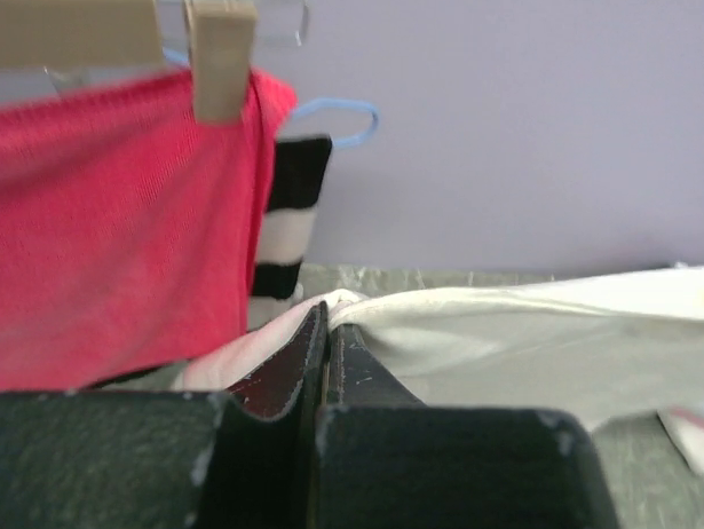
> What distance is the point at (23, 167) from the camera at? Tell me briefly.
The point at (23, 167) is at a depth of 180 millimeters.
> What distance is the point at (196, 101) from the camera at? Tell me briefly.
The point at (196, 101) is at a depth of 179 millimeters.
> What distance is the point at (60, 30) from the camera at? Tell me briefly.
The point at (60, 30) is at a depth of 141 millimeters.
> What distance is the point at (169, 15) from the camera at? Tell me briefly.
The point at (169, 15) is at a depth of 150 millimeters.
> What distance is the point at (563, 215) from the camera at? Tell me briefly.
The point at (563, 215) is at a depth of 612 millimeters.
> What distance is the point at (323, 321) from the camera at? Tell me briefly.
The point at (323, 321) is at a depth of 129 millimeters.
